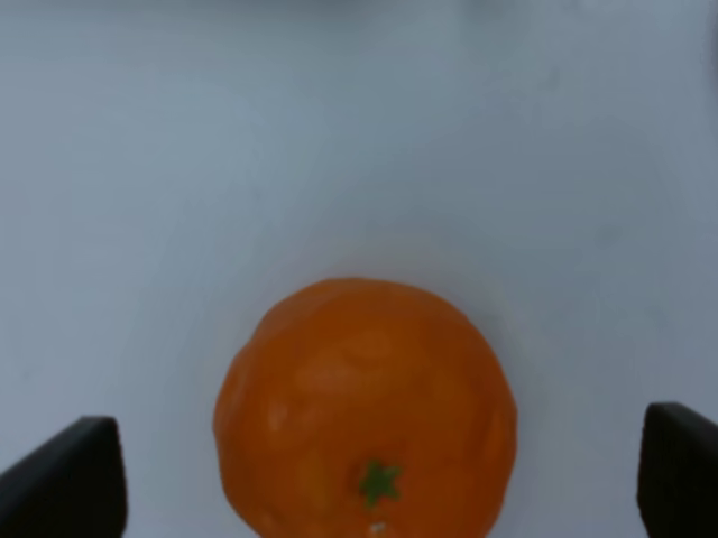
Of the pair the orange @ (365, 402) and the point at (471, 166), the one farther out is the point at (471, 166).
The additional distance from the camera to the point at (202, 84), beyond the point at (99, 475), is 7.5 cm.
